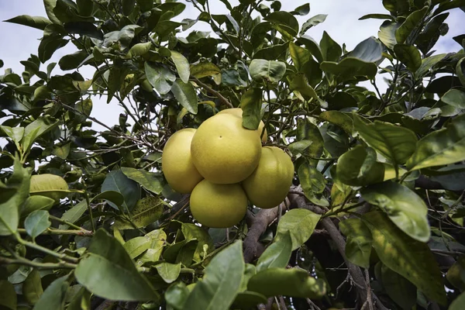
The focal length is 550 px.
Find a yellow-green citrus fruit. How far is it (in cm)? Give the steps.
Position in the image: (225, 149)
Edge pixels: (200, 125), (250, 173)
Apparent size = √((250 - 200)² + (173 - 125)²) = 69 px
Real size ≈ 11.0 cm
Depth = focal length · real size / apparent size = 550 · 11.0 / 69 = 87.7 cm
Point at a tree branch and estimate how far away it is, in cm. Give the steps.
Position in the image: (256, 230)
Edge pixels: (244, 260), (266, 208)
Apparent size = √((266 - 244)² + (260 - 208)²) = 56 px
Real size ≈ 11.8 cm
Depth = focal length · real size / apparent size = 550 · 11.8 / 56 = 115.9 cm
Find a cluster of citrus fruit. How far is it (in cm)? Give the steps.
Position in the image: (226, 169)
Edge pixels: (163, 153), (290, 184)
Apparent size = √((290 - 163)² + (184 - 153)²) = 131 px
Real size ≈ 21.7 cm
Depth = focal length · real size / apparent size = 550 · 21.7 / 131 = 91.1 cm
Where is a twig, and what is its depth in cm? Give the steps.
Position in the image: (62, 232)
Edge pixels: (18, 230), (93, 232)
Apparent size = √((93 - 18)² + (232 - 230)²) = 75 px
Real size ≈ 12.1 cm
Depth = focal length · real size / apparent size = 550 · 12.1 / 75 = 88.7 cm
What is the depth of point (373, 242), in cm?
75.2
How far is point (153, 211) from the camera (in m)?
0.998
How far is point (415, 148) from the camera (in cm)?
68.8
